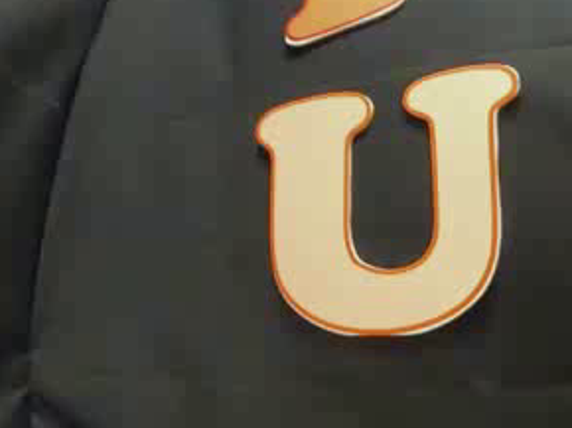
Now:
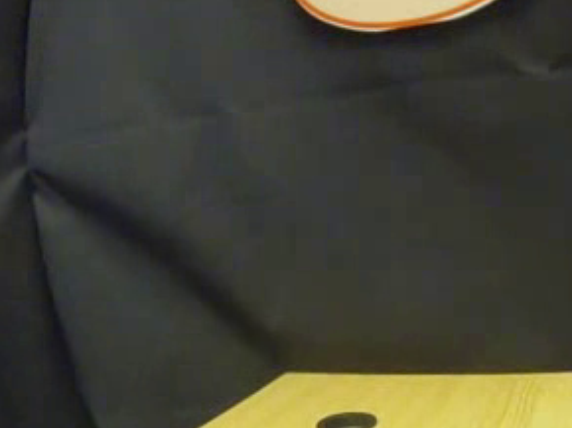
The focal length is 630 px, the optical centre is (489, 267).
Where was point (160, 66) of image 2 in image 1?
[157, 325]
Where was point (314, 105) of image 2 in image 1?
[288, 388]
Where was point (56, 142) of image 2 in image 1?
[56, 372]
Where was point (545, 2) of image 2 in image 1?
[497, 322]
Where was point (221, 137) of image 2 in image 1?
[206, 401]
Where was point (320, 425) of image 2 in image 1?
out of view
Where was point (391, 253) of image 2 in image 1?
out of view
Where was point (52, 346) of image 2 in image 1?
out of view
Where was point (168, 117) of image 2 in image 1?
[160, 374]
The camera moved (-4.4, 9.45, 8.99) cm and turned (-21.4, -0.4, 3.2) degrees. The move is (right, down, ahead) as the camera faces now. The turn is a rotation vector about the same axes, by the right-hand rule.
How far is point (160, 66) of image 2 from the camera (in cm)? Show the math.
Same point in image 1: (157, 325)
Lens distortion: too large to triangulate
Estimated depth ≈ 59.4 cm
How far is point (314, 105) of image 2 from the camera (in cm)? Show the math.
Same point in image 1: (288, 388)
Lens distortion: too large to triangulate
Estimated depth ≈ 59.9 cm
